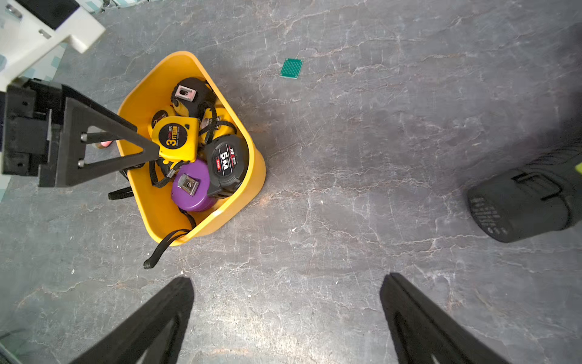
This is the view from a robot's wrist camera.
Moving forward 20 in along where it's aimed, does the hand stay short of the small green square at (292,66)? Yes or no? no
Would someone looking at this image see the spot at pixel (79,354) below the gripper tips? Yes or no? Yes.
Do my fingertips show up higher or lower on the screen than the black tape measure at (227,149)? In the picture, the fingertips appear lower than the black tape measure at (227,149).
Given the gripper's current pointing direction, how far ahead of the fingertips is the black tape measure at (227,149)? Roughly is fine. Close to 0.19 m.
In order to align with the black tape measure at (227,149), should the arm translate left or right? Should be left.
